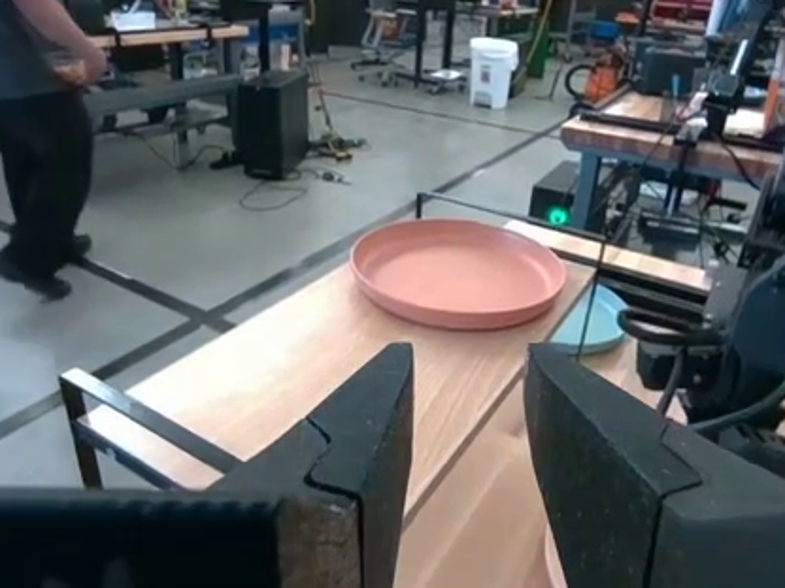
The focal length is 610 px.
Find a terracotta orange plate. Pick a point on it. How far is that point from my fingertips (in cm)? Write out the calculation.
Where the fingertips would meet: at (477, 372), depth ~ 11.0 cm
Terracotta orange plate: at (451, 272), depth ~ 56.4 cm
Forward = object depth - fingertip depth = 56.4 - 11.0 = 45.4 cm
Right of the fingertips ~ 1.8 cm
Down from the fingertips ~ -1.3 cm
Total distance = sqrt(forward**2 + right**2 + down**2) = sqrt(45.4**2 + 1.8**2 + (-1.3)**2) = 45.5 cm
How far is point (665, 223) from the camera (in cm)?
247.9
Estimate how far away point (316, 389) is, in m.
0.396
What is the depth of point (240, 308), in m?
2.444
